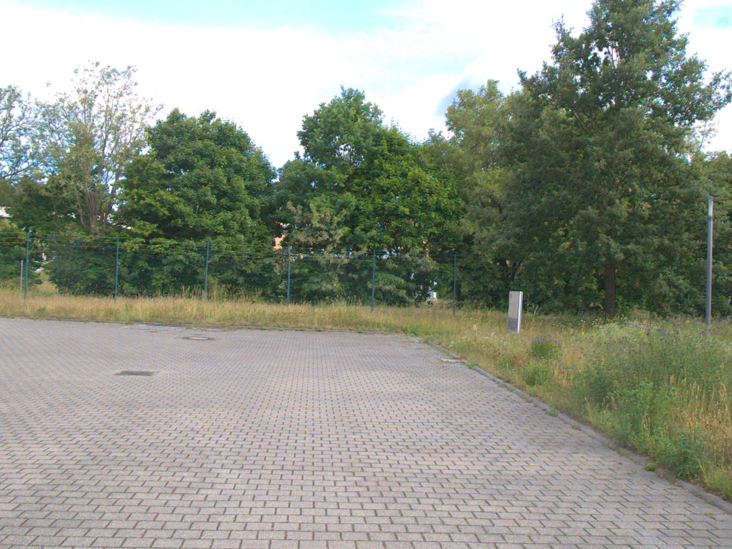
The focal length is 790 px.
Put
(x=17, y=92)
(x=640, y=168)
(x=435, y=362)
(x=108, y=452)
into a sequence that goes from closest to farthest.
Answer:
(x=108, y=452) → (x=435, y=362) → (x=640, y=168) → (x=17, y=92)

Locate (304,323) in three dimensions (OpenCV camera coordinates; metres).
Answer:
(-1.81, 1.36, 23.09)

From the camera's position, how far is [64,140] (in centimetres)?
3998

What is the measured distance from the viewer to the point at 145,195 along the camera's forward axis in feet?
129

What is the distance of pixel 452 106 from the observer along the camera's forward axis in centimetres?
4200

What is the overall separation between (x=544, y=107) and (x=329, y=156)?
1815 centimetres

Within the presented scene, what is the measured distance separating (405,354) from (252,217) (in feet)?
89.1

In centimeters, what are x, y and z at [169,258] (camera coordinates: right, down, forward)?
(-962, -76, 3860)

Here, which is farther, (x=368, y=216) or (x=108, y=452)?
(x=368, y=216)

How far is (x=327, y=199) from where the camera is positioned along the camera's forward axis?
41.0 meters

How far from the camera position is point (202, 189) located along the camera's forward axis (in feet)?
131

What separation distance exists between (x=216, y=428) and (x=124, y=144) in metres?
38.3

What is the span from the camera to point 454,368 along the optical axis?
45.8 ft

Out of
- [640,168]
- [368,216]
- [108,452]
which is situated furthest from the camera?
[368,216]

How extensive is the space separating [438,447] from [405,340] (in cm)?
1313

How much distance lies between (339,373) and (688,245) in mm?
15235

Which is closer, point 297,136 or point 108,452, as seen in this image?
point 108,452

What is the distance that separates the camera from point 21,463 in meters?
6.18

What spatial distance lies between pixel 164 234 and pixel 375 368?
2798cm

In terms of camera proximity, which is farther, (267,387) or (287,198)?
(287,198)

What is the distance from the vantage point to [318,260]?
40.5m

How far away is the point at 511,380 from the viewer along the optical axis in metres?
11.9

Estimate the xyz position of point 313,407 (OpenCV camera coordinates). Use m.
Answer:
(-0.63, 1.54, 9.55)
